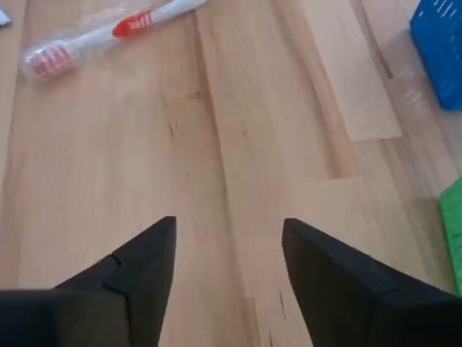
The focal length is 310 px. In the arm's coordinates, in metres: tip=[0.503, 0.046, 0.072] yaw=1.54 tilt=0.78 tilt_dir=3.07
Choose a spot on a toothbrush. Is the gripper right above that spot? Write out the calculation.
Toothbrush: pixel (109, 35)
Spot straight below the gripper: (219, 262)
Gap right in the picture ≈ -0.082 m
Gap up in the picture ≈ 0.164 m
Picture right, in the arm's axes = (cos(yaw), sin(yaw)) = (cos(1.54), sin(1.54)) = (0.031, 1.000)
Picture up, in the arm's axes = (-sin(yaw), cos(yaw)) = (-1.000, 0.031)
Move = gap right × picture right + gap up × picture up = -0.082 × (0.031, 1.000) + 0.164 × (-1.000, 0.031) = (-0.167, -0.077) m
Target = tip + move = (0.503, 0.046) + (-0.167, -0.077) = (0.336, -0.031) m
Length of the move = √((-0.167)² + (-0.077)²) = 0.184 m
Lined up (within 0.02 m)? 0.184 ≥ 0.02, so no
